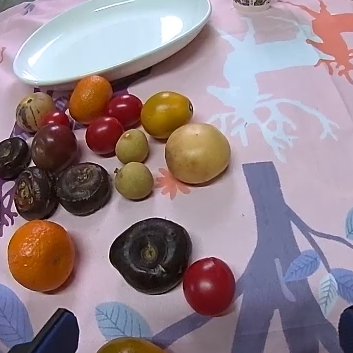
**Question:** Can you estimate how wide the red tomato near 209,285 actually is in mm? A rough figure will do.
**Answer:** 30

**Question:** Measure how far the red tomato near 209,285 and the empty white oval plate near 112,33 are from each other. (Unit: mm) A rough figure will do.
**Answer:** 361

**Question:** Which would the camera see as farther away: the red tomato near 209,285 or the empty white oval plate near 112,33?
**Answer:** empty white oval plate

